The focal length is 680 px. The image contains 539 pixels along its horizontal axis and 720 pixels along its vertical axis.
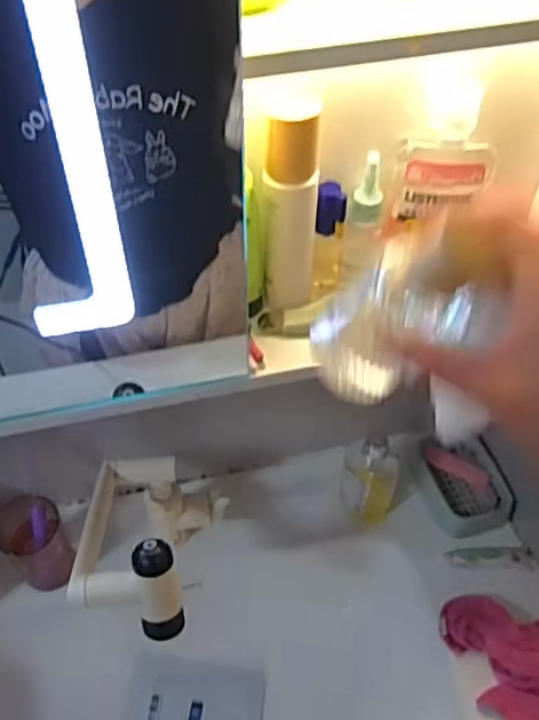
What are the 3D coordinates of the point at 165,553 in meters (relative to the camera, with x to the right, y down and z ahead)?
(-0.083, 0.154, 0.533)

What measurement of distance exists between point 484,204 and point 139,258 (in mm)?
461

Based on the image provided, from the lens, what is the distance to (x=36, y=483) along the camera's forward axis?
717mm

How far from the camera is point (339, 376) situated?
357 mm

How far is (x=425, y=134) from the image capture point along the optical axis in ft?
1.670

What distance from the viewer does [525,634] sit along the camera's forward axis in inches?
27.93

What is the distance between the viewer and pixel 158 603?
53.7cm

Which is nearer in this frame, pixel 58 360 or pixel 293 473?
pixel 293 473

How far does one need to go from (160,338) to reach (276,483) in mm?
293

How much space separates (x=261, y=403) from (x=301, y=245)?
0.431 m

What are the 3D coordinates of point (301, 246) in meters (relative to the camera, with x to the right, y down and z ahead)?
(0.025, -0.088, 0.527)

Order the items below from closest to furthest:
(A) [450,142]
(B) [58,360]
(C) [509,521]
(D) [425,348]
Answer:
(D) [425,348] → (A) [450,142] → (C) [509,521] → (B) [58,360]

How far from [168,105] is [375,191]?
0.342 meters

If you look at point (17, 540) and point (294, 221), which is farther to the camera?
point (17, 540)

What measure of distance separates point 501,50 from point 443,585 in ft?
1.927

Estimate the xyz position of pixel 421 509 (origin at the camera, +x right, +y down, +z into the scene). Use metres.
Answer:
(0.187, 0.185, 0.841)

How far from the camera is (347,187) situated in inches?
21.61

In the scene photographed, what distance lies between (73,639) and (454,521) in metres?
0.473

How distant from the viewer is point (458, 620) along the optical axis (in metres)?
0.731

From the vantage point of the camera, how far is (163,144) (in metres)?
0.786

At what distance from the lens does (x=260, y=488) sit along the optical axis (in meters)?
0.873

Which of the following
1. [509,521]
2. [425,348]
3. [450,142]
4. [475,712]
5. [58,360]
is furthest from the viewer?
[58,360]

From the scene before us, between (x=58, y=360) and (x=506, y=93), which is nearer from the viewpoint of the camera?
(x=506, y=93)
